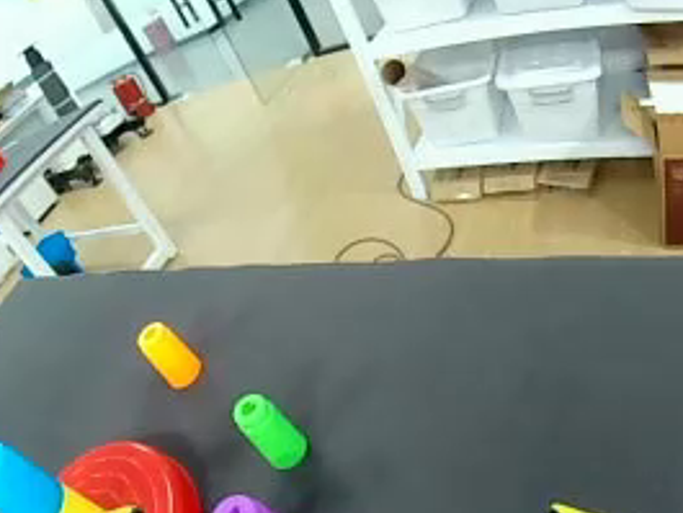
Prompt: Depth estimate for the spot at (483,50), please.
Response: 1.67 metres

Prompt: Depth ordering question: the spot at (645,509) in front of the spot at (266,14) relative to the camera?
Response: Yes

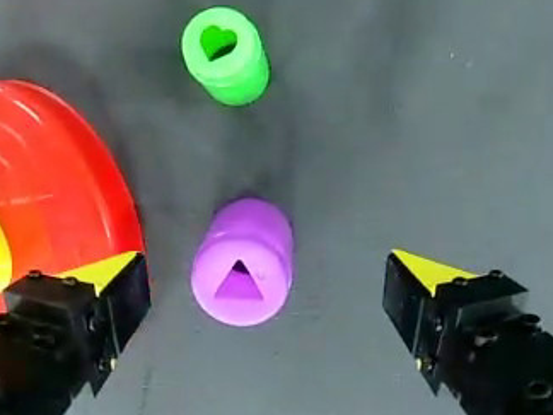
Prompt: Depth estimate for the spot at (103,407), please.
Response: 0.18 metres

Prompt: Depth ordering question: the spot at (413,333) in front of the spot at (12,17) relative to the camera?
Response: Yes

